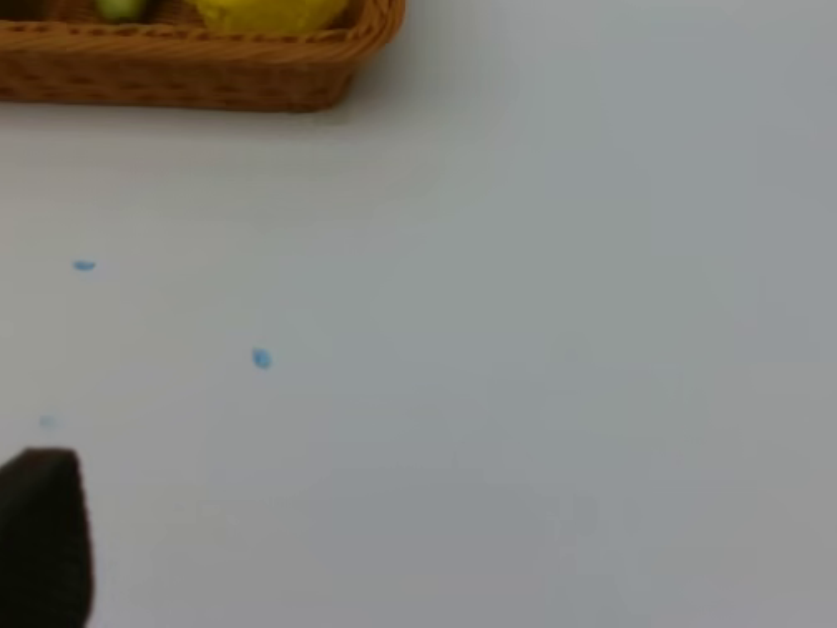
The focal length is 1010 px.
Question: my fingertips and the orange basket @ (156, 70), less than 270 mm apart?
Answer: No

